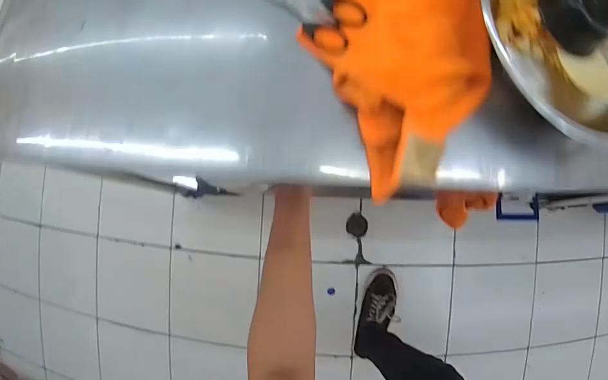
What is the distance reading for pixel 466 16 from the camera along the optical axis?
1.042 ft

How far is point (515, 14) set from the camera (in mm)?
322

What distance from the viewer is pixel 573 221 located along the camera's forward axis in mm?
1140

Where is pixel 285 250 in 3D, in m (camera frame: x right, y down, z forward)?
(-0.023, 0.077, 0.493)

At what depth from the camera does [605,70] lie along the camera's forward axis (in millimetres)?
295

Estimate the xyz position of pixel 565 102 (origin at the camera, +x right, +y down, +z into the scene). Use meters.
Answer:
(0.273, -0.085, 0.338)

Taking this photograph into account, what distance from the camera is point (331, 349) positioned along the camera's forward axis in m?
1.179

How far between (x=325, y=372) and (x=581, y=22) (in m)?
1.222

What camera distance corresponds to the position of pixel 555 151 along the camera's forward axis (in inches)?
13.52

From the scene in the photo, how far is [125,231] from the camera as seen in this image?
129.5 centimetres

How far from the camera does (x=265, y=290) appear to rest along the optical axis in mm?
471

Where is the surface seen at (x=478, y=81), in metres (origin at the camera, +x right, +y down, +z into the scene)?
(0.162, -0.098, 0.329)

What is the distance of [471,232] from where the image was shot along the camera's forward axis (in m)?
1.186
